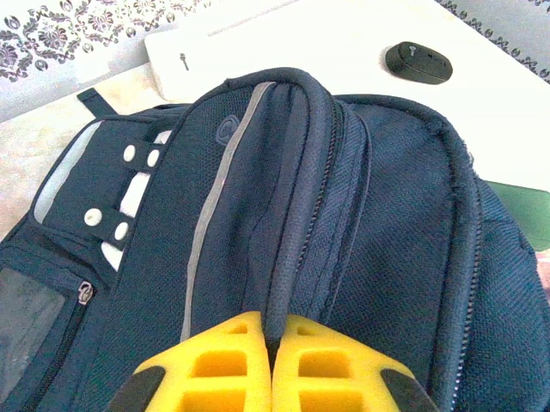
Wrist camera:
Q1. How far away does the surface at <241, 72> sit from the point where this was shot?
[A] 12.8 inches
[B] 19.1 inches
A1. B

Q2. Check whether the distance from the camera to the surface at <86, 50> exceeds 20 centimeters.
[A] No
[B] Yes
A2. B

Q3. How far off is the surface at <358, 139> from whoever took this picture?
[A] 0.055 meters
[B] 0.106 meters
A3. B

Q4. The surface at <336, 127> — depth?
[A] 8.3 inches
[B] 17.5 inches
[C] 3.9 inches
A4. C

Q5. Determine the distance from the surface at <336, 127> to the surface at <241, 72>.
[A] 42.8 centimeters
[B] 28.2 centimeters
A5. A

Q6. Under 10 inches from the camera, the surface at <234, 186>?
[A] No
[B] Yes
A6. B

